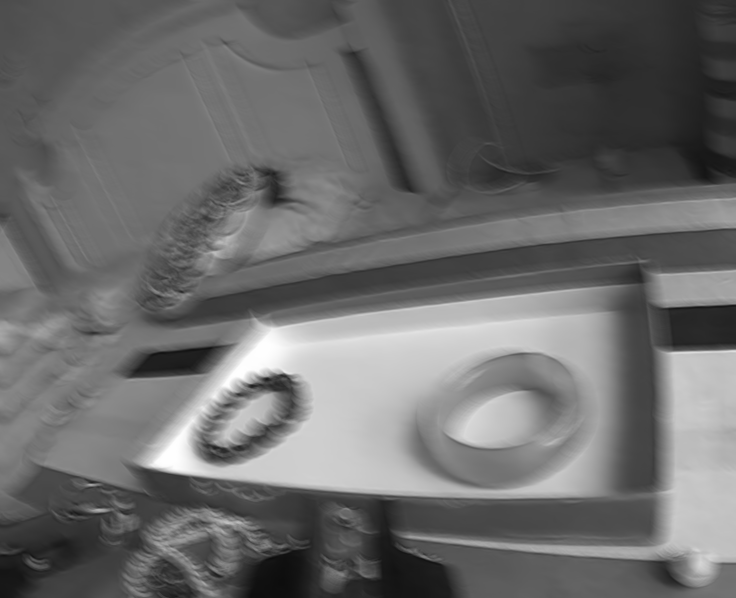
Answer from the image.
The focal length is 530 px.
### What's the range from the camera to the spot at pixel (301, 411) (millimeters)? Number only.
325

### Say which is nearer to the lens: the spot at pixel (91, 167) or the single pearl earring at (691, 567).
single pearl earring at (691, 567)

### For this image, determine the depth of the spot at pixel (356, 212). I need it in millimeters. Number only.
1182

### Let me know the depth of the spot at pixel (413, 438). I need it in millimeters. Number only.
269

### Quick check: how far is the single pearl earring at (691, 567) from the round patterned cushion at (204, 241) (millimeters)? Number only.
970

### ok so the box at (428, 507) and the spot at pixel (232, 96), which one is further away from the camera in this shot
spot at pixel (232, 96)

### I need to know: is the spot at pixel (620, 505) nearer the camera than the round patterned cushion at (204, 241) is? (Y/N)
Y

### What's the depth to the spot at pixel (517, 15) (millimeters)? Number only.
960

